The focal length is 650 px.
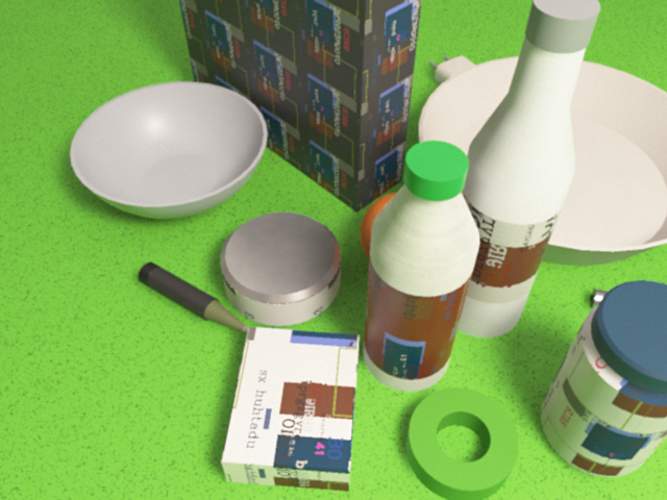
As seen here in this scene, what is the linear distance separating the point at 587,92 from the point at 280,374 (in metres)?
0.40

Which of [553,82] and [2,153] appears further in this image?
[2,153]

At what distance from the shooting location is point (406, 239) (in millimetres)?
328

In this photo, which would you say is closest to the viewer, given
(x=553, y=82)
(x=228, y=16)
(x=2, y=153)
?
(x=553, y=82)

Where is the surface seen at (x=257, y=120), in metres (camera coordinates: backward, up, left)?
(-0.536, 0.107, 0.062)

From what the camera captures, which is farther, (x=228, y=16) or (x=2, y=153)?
(x=2, y=153)

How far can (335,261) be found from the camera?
1.479 ft

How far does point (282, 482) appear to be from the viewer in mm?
377

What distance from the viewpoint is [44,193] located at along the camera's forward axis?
0.54 metres

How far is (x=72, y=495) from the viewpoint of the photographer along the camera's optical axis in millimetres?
379

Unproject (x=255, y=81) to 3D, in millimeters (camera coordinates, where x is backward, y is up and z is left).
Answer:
(-535, 139, 64)

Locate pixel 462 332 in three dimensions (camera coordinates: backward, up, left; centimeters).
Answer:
(-45.3, -5.8, -9.0)

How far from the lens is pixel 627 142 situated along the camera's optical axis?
1.913 feet

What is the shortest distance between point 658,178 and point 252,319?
0.36 m

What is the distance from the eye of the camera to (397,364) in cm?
40.0

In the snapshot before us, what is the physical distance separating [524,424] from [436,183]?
19.0 centimetres

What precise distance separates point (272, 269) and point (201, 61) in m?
0.24

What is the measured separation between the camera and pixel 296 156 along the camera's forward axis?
0.55 m

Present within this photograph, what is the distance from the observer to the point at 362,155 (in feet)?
1.59

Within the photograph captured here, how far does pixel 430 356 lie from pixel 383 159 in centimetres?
18.1

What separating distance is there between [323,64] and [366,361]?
0.21m

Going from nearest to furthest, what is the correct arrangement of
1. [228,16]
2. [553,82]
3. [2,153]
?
[553,82] < [228,16] < [2,153]
